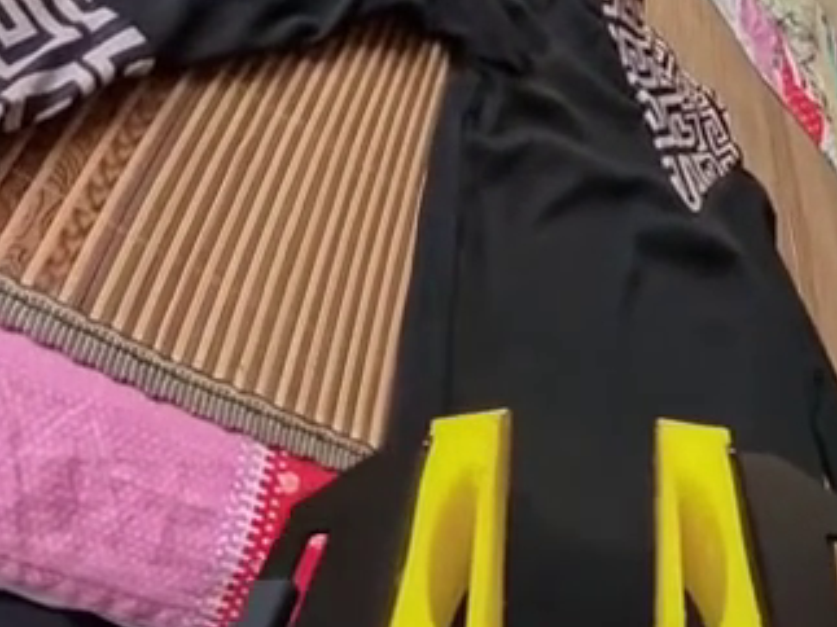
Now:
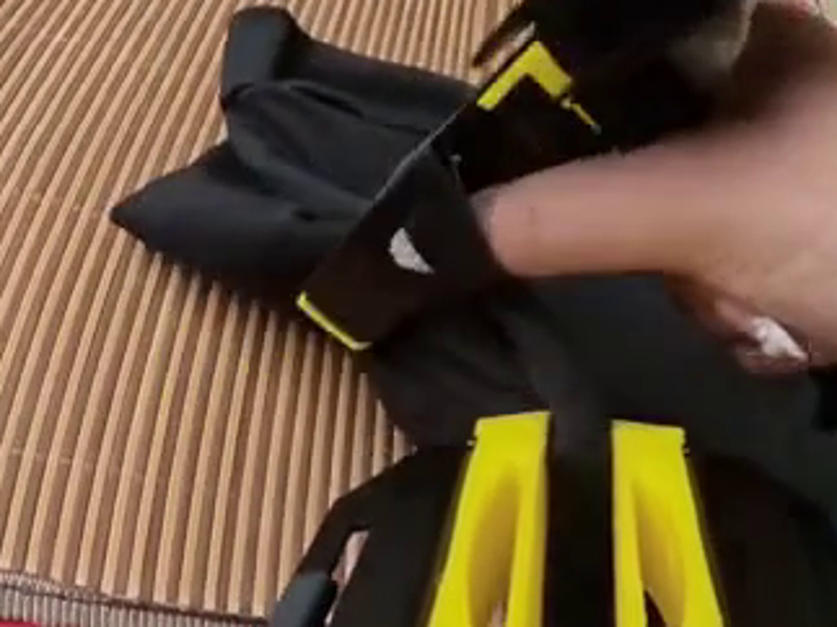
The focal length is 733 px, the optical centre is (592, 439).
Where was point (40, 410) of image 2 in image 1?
[357, 315]
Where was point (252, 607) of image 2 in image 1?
hidden
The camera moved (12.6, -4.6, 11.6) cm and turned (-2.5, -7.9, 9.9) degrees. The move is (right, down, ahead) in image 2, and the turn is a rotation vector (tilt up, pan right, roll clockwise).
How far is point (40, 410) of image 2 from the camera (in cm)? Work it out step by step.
Match in image 1: (357, 315)
Lens distortion: too large to triangulate
Depth ≈ 22.0 cm
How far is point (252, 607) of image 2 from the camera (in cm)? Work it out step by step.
Match in image 1: hidden, so can't triangulate
Depth ≈ 24.5 cm
